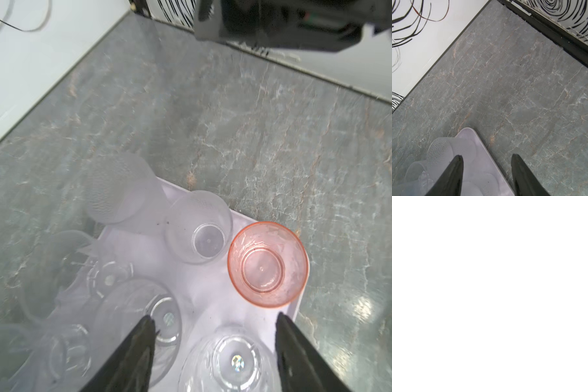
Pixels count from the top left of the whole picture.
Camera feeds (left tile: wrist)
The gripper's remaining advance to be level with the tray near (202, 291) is 13.8 centimeters.
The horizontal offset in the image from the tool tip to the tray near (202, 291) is 1.5 centimeters left.
